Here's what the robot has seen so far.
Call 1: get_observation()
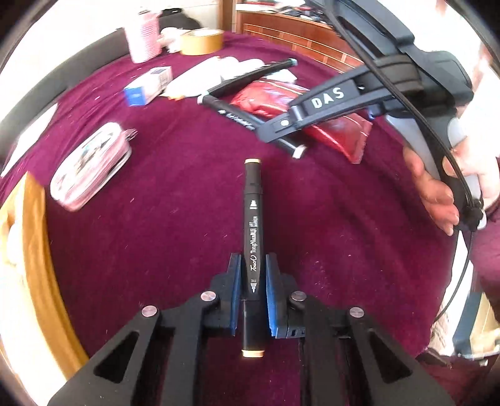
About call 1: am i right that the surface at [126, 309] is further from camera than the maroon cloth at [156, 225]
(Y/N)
N.
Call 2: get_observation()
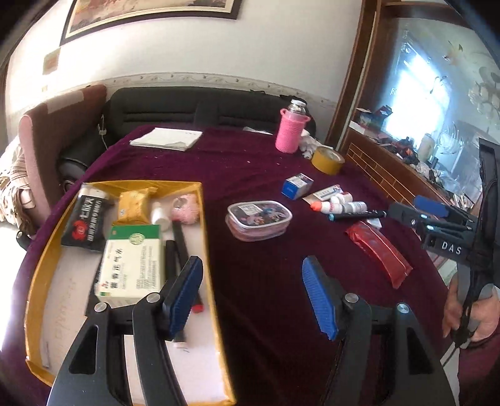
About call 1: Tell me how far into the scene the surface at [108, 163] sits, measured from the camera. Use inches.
About 5.4 in.
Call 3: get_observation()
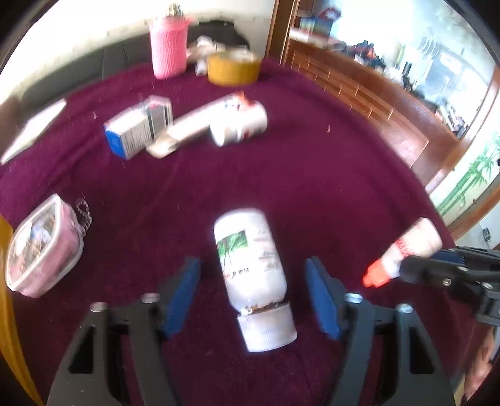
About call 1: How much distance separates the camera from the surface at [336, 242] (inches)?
About 5.8 in.
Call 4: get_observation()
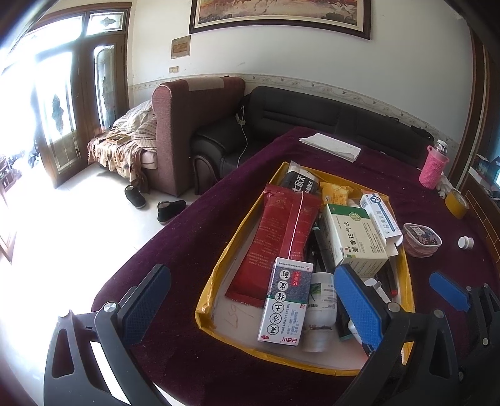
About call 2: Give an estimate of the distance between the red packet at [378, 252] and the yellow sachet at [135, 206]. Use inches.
About 16.3 in.
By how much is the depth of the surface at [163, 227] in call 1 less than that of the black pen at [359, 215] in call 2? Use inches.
9.1 in.
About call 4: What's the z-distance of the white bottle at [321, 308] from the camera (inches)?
About 5.8 in.
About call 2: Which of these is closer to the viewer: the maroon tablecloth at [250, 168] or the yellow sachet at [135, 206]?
The yellow sachet.
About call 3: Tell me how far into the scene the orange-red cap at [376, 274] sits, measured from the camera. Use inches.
About 4.5 in.
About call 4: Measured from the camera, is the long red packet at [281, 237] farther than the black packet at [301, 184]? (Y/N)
N.
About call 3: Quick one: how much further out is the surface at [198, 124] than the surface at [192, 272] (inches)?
About 3.3 in.
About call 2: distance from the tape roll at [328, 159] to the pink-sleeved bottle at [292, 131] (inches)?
About 5.8 in.
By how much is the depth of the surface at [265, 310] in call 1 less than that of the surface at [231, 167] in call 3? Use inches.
2.9 in.
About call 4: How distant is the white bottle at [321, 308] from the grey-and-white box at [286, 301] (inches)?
About 1.4 in.
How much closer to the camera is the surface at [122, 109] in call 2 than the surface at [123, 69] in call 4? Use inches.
26.4 in.
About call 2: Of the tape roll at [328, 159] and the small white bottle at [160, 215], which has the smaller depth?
The small white bottle.
